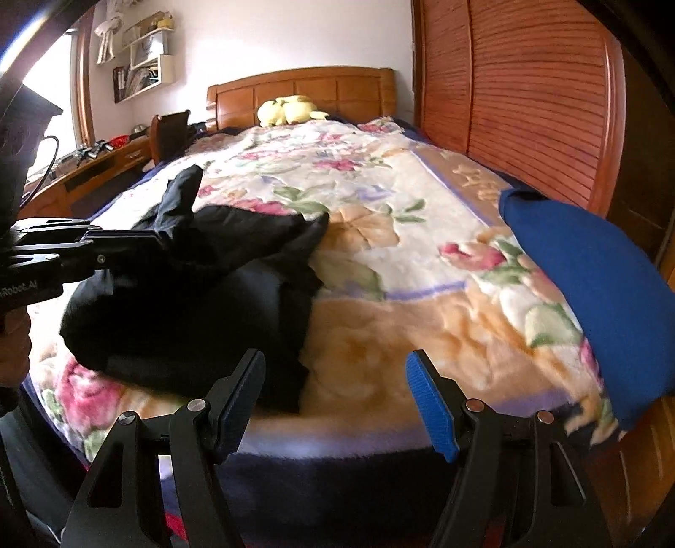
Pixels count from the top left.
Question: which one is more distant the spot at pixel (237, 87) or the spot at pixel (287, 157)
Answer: The spot at pixel (237, 87).

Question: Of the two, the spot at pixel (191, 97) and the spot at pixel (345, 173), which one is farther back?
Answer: The spot at pixel (191, 97).

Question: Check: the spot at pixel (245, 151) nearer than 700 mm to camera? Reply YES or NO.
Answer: NO.

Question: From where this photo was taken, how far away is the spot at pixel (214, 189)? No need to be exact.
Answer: Roughly 677 mm.

